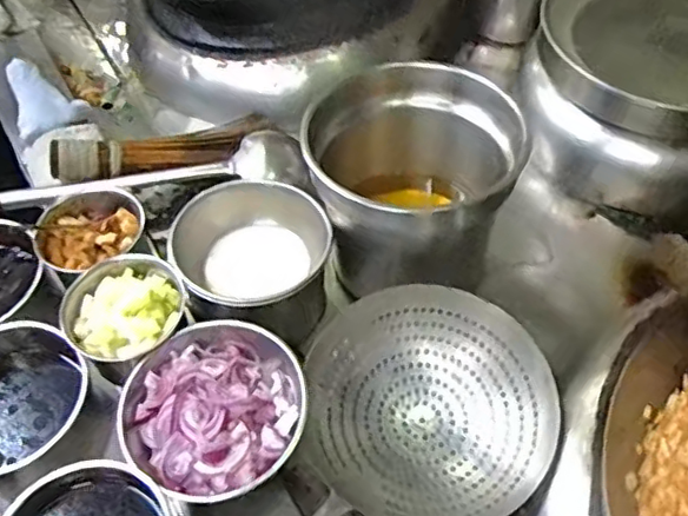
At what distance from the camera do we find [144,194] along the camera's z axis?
94.0cm

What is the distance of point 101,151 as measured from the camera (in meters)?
0.882

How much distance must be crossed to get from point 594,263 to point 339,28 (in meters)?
0.477

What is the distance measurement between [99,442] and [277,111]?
0.543 metres

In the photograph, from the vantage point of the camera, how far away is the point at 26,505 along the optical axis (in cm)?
59.5

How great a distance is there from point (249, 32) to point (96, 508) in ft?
2.207

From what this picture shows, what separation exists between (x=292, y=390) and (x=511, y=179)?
30.1 cm

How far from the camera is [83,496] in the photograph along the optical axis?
0.616 meters

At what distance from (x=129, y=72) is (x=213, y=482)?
0.731 meters

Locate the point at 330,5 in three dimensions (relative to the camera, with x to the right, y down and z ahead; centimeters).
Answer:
(-2.0, -36.3, 100.1)

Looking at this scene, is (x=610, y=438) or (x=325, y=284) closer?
(x=610, y=438)

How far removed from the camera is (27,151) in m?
0.956

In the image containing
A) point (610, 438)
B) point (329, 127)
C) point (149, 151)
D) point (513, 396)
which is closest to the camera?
point (610, 438)

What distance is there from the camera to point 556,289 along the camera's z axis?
36.49 inches

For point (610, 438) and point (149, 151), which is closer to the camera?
point (610, 438)

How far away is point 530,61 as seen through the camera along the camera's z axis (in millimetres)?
1009

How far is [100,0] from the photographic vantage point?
127.5 cm

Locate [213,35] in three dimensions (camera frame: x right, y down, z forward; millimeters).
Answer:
(-191, -325, 1014)

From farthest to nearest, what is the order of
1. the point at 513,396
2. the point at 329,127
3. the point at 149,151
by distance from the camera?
1. the point at 149,151
2. the point at 329,127
3. the point at 513,396

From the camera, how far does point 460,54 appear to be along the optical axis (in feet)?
3.722

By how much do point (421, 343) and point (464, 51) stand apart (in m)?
0.590

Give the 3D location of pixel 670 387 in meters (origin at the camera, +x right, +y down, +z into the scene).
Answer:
(0.274, 0.108, 0.601)

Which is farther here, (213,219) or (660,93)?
(660,93)
